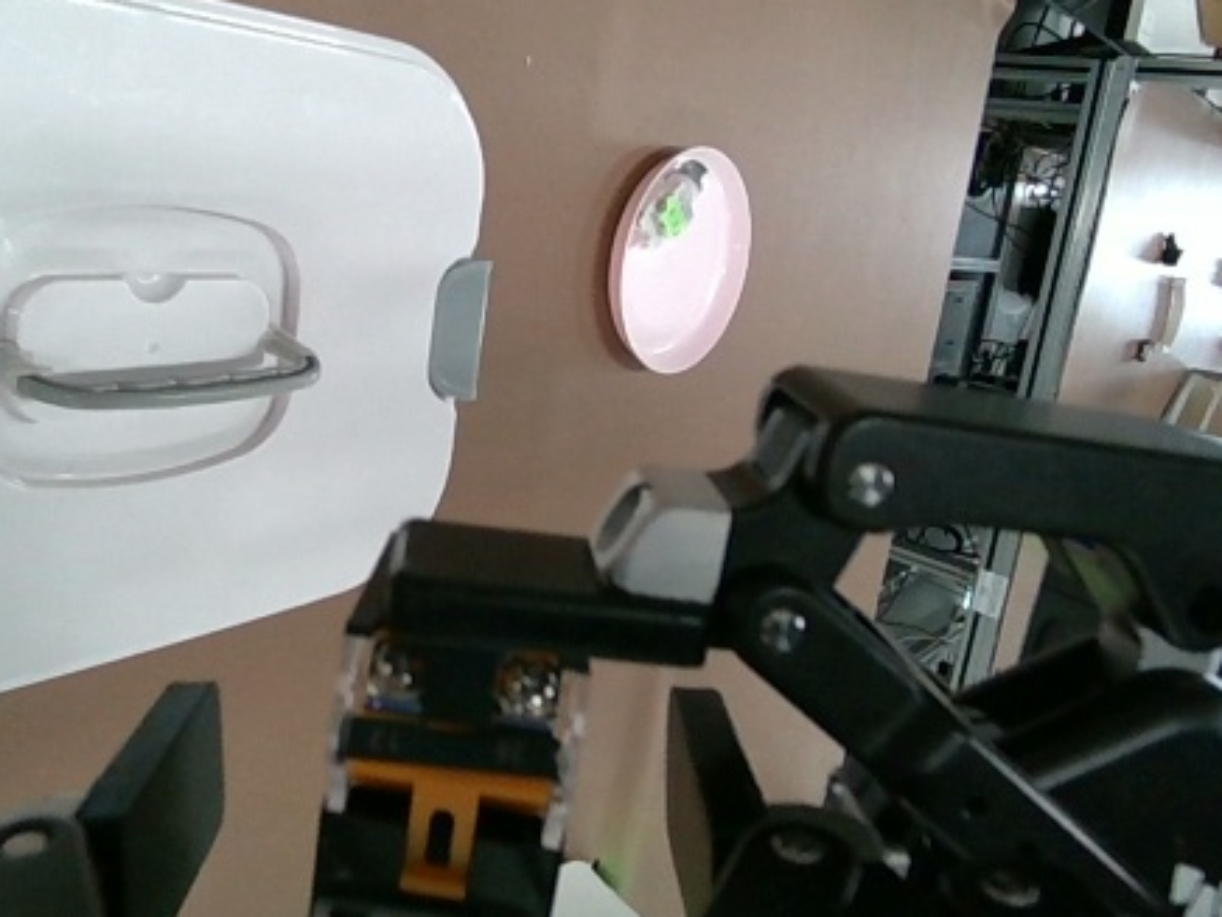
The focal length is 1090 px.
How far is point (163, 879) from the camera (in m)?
0.134
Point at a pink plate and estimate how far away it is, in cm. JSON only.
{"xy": [679, 262], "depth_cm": 87.7}
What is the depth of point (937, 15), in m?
1.181
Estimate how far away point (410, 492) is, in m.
0.495
